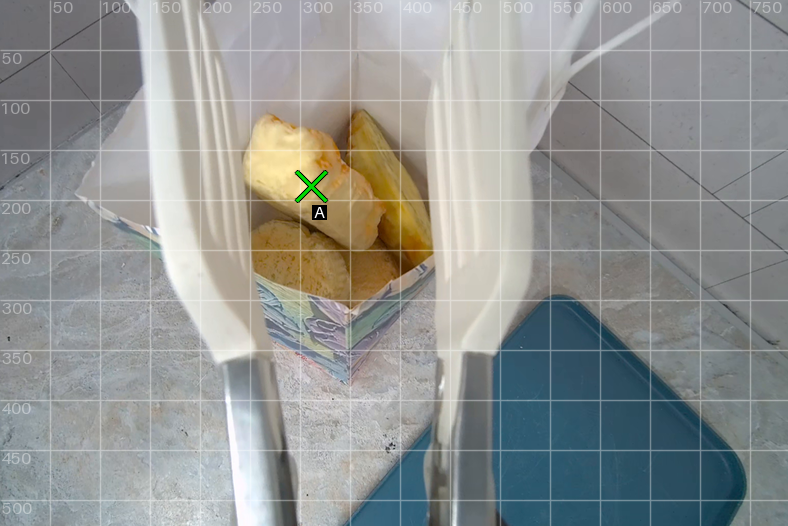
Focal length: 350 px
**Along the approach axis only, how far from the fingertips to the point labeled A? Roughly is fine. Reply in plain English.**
15 cm along the approach axis.

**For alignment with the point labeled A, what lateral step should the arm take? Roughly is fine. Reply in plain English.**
That's 3 cm to the left.

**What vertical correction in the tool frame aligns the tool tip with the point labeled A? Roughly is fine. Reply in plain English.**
5 cm up in the tool frame.

